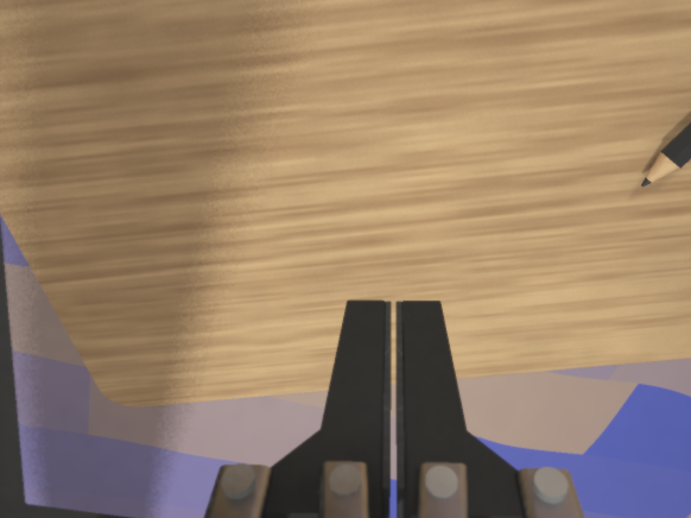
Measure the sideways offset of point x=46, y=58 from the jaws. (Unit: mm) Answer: 123 mm left, more or less.
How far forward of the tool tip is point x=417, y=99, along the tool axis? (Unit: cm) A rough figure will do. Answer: About 11 cm along the axis.
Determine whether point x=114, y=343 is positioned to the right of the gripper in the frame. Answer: no
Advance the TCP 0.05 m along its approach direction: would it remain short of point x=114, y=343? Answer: yes
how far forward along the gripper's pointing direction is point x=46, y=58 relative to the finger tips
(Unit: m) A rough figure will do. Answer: Approx. 0.11 m.
